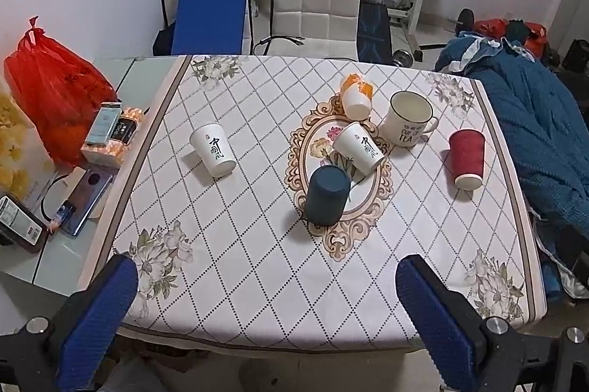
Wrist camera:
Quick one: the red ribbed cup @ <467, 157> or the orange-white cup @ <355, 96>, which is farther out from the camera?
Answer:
orange-white cup
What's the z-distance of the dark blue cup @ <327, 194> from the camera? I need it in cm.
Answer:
47.9
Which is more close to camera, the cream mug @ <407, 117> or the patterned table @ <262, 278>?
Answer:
patterned table
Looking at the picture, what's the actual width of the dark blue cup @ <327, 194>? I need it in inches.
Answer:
2.6
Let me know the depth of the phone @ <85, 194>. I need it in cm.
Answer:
59.0
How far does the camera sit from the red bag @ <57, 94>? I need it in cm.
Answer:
57.5
